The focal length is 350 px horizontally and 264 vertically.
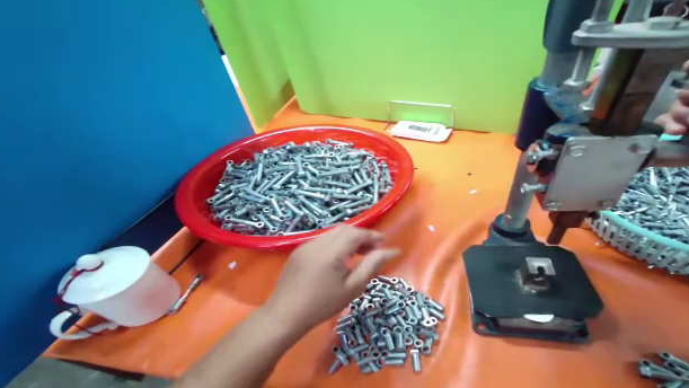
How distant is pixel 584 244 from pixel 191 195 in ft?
1.803

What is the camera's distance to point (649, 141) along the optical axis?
200 mm

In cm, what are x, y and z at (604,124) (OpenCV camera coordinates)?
(15.9, -5.6, 19.9)

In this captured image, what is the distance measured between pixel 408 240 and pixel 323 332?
19.0cm

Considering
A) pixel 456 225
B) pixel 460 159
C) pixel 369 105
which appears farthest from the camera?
pixel 369 105

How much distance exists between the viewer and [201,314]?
460 mm

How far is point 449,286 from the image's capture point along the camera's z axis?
1.421ft

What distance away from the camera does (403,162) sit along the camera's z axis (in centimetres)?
50.4

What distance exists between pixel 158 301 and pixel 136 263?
79 mm

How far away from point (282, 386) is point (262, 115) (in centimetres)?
71.5

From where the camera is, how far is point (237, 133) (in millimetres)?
623

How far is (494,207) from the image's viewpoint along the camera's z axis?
531 mm

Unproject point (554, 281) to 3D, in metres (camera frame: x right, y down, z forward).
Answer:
(0.237, 0.130, 0.384)

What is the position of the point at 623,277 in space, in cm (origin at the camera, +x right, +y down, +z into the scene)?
(33.3, 13.2, 40.2)

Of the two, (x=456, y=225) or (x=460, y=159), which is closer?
(x=456, y=225)

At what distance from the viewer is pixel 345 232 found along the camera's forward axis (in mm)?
326

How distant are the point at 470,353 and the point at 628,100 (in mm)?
345

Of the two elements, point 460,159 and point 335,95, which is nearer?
point 460,159

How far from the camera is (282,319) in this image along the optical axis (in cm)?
28.4

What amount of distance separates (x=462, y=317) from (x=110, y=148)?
51.0 centimetres

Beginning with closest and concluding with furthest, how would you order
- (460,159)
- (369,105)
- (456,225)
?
(456,225), (460,159), (369,105)

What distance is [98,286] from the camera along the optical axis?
1.359 ft
